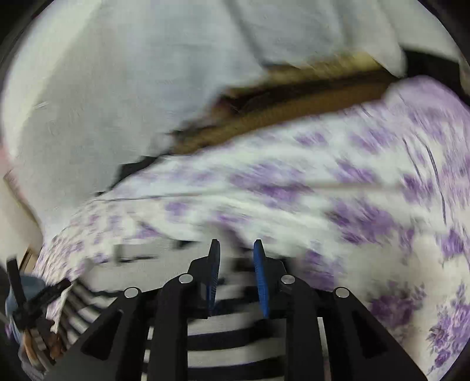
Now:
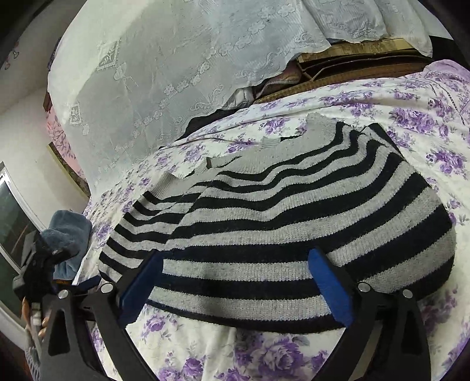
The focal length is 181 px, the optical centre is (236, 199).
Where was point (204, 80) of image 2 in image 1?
[127, 124]
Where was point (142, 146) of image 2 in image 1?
[80, 191]
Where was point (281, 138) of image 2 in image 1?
[177, 243]
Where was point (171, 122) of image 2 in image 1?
[102, 169]
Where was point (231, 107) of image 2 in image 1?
[156, 154]
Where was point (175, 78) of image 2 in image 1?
[101, 122]
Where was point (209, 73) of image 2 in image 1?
[132, 116]
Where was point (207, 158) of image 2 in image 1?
[117, 247]
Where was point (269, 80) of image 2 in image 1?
[194, 123]
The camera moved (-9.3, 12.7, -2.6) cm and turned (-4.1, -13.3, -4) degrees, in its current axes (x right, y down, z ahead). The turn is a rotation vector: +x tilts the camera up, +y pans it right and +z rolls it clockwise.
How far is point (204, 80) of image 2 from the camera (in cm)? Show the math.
In image 1: (127, 124)
Lens distortion: too large to triangulate
Depth ≈ 51.4 cm
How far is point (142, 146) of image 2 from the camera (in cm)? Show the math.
In image 1: (80, 191)
Lens distortion: too large to triangulate
Depth ≈ 76.3 cm
